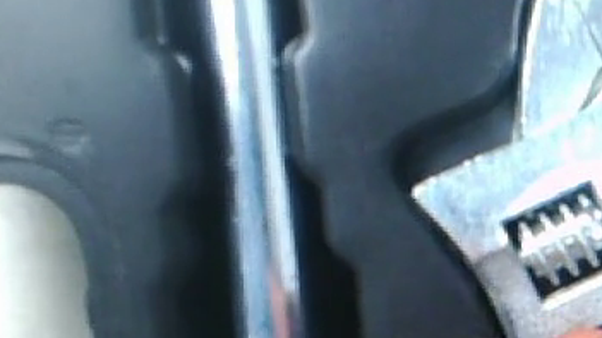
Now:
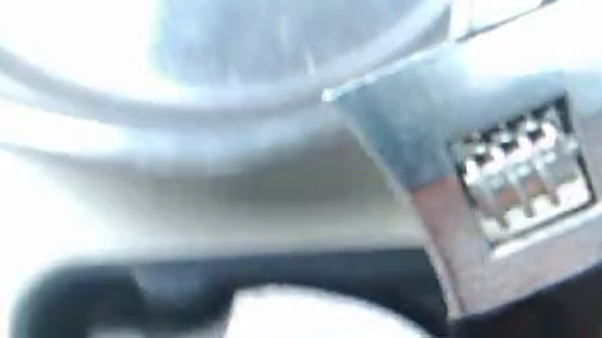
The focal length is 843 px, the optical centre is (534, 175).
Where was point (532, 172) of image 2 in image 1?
moved
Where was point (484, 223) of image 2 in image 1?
moved
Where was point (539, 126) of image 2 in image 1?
moved
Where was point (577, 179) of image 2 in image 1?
moved
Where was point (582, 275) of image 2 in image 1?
moved
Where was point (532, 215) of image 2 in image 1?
moved
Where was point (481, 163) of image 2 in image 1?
moved
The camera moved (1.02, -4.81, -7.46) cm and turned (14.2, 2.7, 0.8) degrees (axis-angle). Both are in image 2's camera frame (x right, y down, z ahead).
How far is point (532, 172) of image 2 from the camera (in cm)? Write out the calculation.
Same point in image 1: it moved, so can't triangulate
Estimated depth: about 9.1 cm
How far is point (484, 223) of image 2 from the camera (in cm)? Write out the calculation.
Same point in image 1: it moved, so can't triangulate
Estimated depth: about 9.3 cm
